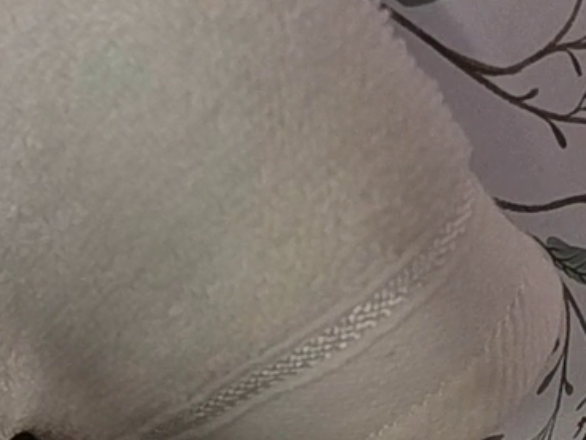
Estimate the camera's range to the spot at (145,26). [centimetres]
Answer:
7.4 cm
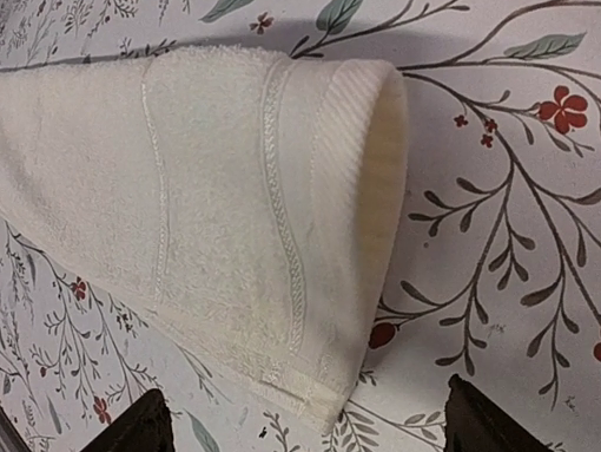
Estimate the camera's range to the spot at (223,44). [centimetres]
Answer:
16.8 cm
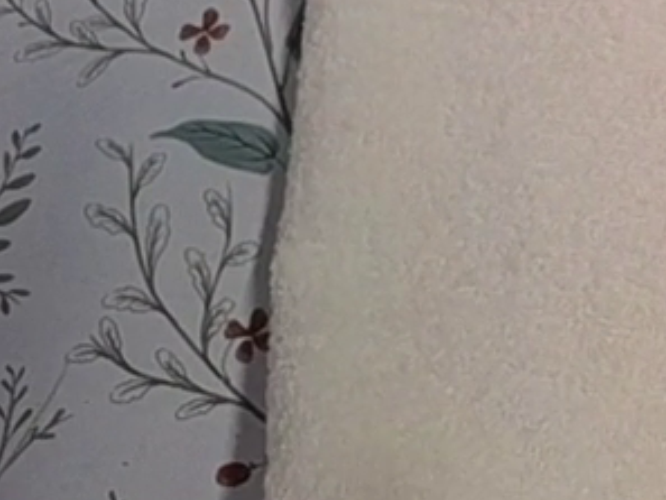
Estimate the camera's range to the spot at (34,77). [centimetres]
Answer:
21.3 cm
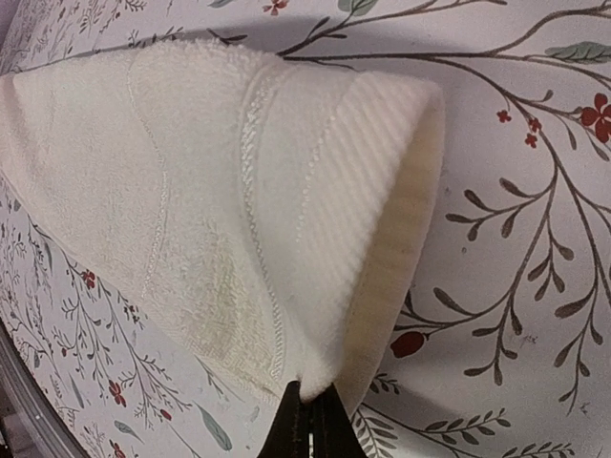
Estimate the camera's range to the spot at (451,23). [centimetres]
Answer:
8.5 cm
